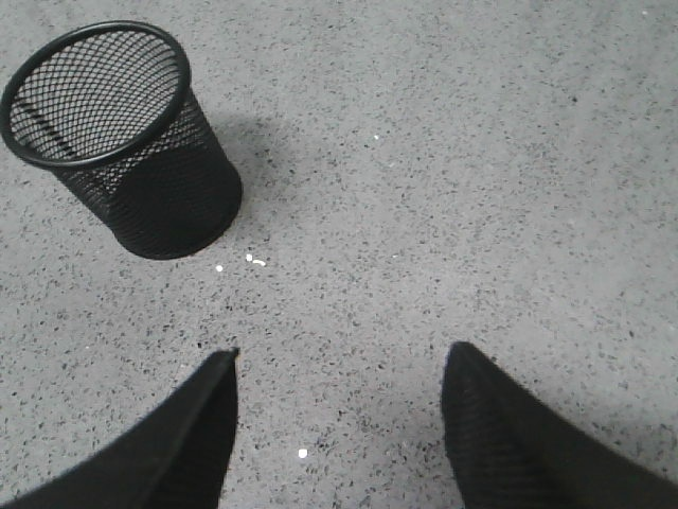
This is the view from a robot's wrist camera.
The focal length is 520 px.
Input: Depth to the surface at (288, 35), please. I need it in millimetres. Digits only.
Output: 383
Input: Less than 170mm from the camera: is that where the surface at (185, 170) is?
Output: no
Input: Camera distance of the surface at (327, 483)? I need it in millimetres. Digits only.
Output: 237
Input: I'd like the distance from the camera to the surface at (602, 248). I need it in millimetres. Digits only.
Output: 277
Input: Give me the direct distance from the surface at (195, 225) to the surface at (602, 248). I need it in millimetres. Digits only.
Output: 220
